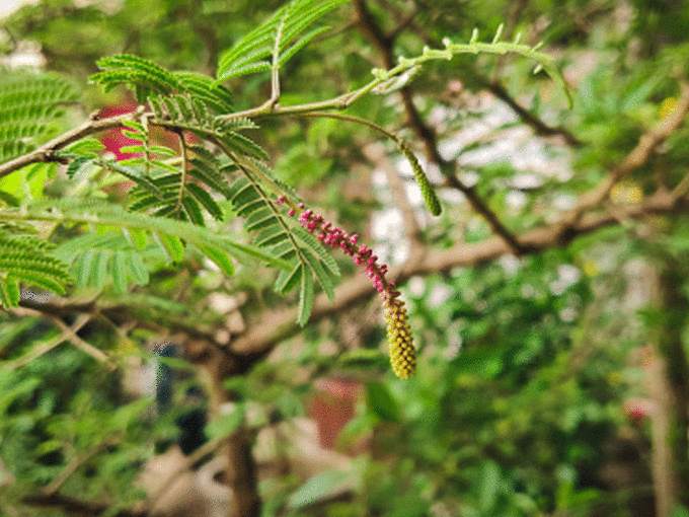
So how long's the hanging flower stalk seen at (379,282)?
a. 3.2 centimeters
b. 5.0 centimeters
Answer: b
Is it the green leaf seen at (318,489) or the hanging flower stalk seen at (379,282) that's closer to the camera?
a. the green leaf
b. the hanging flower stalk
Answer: b
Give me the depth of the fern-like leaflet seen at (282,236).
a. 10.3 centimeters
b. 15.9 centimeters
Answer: b
